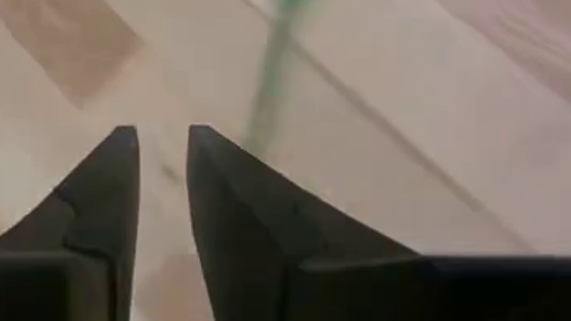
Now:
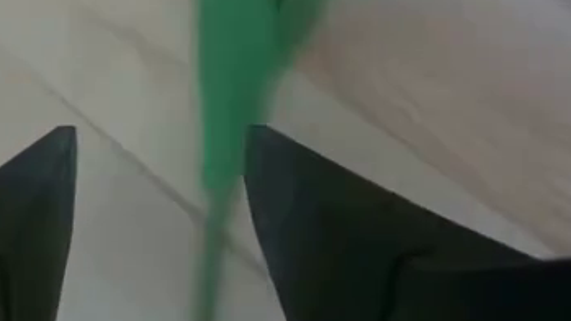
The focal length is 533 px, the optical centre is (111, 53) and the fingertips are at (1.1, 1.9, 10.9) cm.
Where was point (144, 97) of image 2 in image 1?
out of view
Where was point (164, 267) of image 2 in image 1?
[245, 58]
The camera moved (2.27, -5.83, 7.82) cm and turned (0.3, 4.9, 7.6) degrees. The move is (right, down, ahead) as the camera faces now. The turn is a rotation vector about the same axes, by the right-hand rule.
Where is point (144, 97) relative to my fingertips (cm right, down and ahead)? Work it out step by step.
Match in image 1: out of view, so can't triangulate
Estimated depth ≈ 14.3 cm
Right of the camera = (x - centre x) * depth / focal length = (144 - 111) * 14.3 / 533 = 0.9 cm
Down from the camera = (y - centre y) * depth / focal length = (97 - 53) * 14.3 / 533 = 1.2 cm
Offset = (right, down, depth) - fingertips = (0.9, 1.2, 14.3) - (1.1, 1.9, 10.9) = (-0.2, -0.7, 3.4) cm
Between the fingers? no
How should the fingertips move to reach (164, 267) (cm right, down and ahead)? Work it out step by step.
Match in image 1: (245, 58)
Lens distortion: small
Without the rotation = (245, 58) rotated by (-0.3, -4.9, -7.6) degrees = (197, 46)
Parallax in y = 46 - 267 = -221 px
Pixels from centre = 46 - 53 = -7 px
Depth = (focal length * move down - pixels from centre * move ahead) / parallax = (533 * (-5.83) - (-7) * 7.82) / (-221) = (-3107.39 - (-54.74)) / (-221) = -3052.65 / (-221) = 13.8 cm
Right of the camera = (x - centre x) * depth / focal length = (164 - 111) * 13.8 / 533 = 1.4 cm
Down from the camera = (y - centre y) * depth / focal length = (267 - 53) * 13.8 / 533 = 5.5 cm
Offset = (right, down, depth) - fingertips = (1.4, 5.5, 13.8) - (1.1, 1.9, 10.9) = (0.3, 3.6, 2.9) cm
Between the fingers? no
